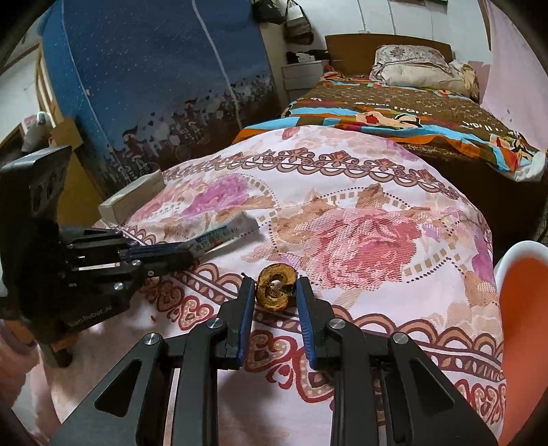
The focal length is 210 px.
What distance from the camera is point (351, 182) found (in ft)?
0.59

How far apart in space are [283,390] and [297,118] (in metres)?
0.64

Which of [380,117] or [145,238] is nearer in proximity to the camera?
[145,238]

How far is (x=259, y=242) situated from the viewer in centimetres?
16.5

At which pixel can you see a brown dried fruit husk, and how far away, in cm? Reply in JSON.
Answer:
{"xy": [276, 286], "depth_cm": 12.5}

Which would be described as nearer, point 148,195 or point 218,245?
point 218,245

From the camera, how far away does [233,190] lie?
0.759 feet

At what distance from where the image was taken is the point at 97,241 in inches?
5.27

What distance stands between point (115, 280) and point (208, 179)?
18.4cm

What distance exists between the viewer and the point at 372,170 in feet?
0.60

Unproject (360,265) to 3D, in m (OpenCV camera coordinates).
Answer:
(0.057, 0.023, 0.126)

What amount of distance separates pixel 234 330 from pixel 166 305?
9.7cm

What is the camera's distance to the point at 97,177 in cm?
70.4

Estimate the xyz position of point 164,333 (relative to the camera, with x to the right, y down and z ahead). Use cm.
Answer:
(-7.7, 7.6, 12.4)

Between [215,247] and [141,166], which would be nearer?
[215,247]

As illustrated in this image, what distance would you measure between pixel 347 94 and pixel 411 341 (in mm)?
1332

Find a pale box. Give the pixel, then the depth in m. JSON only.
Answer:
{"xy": [132, 201], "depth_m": 0.303}

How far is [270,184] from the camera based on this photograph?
0.704 ft

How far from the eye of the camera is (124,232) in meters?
0.23
